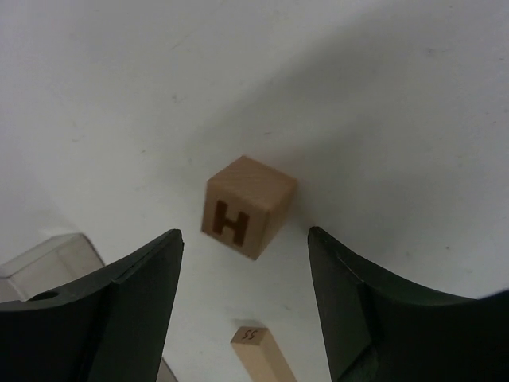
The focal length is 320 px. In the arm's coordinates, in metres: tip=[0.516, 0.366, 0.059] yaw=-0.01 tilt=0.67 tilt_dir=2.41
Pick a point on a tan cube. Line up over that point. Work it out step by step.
Tan cube: pixel (250, 195)
Where the gripper would land: (245, 233)
Gap right in the image ≈ 0.009 m
Gap up in the image ≈ 0.026 m
Image right, in the arm's axes = (cos(yaw), sin(yaw)) = (cos(-0.01), sin(-0.01)) = (1.000, -0.010)
Image up, in the arm's axes = (-sin(yaw), cos(yaw)) = (0.010, 1.000)
Move = gap right · image right + gap up · image up = 0.009 · (1.000, -0.010) + 0.026 · (0.010, 1.000) = (0.009, 0.026) m
Goal = tip + move = (0.516, 0.366) + (0.009, 0.026) = (0.525, 0.392) m
Length of the move = √(0.009² + 0.026²) = 0.028 m
Lined up before moving (within 0.02 m)? 0.028 ≥ 0.02, so no
